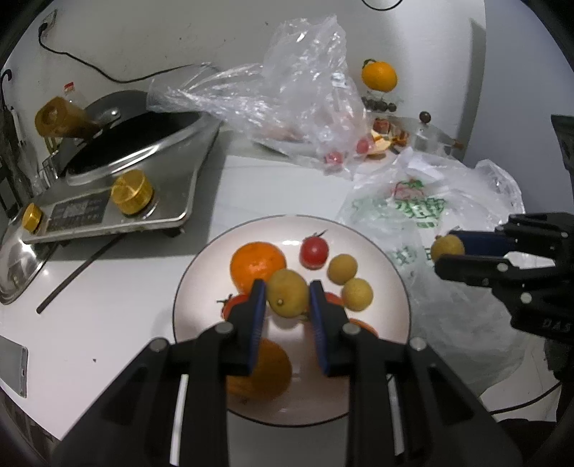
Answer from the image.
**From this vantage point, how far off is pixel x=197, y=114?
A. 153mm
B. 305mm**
B

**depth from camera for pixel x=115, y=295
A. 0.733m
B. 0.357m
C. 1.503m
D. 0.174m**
D

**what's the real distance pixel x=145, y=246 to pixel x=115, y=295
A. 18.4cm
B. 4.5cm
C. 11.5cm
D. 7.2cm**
D

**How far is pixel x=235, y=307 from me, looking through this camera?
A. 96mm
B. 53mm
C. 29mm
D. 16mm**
A

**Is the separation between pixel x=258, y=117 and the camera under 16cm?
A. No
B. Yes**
A

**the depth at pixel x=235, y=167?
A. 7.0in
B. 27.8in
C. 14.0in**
C

